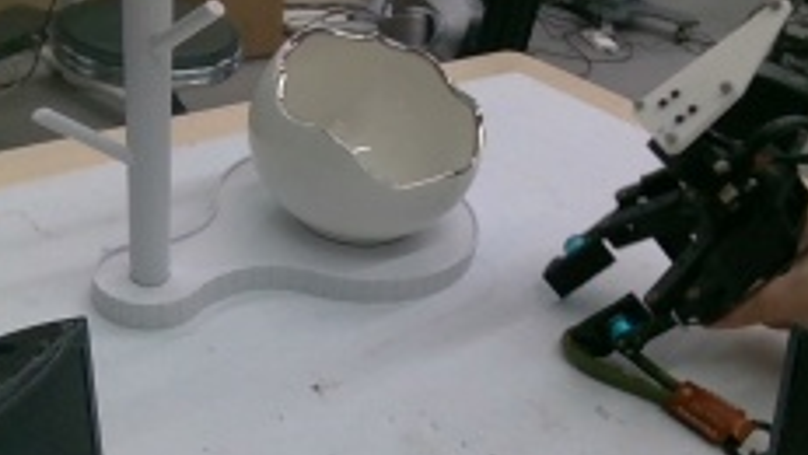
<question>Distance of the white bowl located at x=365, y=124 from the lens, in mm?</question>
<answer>478 mm</answer>
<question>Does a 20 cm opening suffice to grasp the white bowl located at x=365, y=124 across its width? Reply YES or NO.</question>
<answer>YES</answer>
